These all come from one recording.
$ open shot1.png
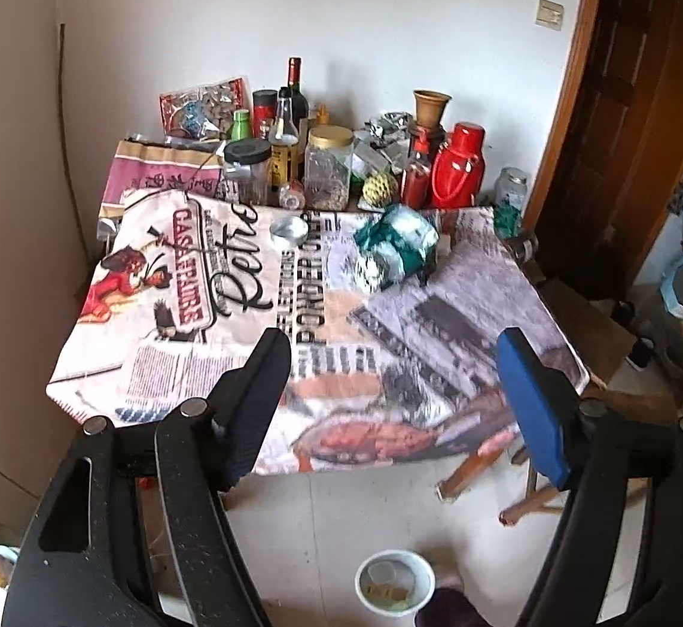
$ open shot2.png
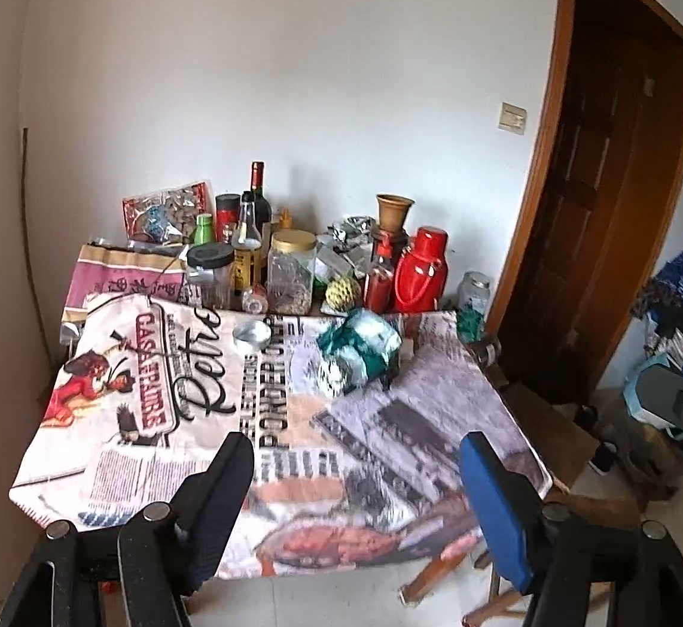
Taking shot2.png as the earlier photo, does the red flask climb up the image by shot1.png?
yes

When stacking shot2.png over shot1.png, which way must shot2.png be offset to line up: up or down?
up

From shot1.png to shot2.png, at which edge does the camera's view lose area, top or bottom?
bottom

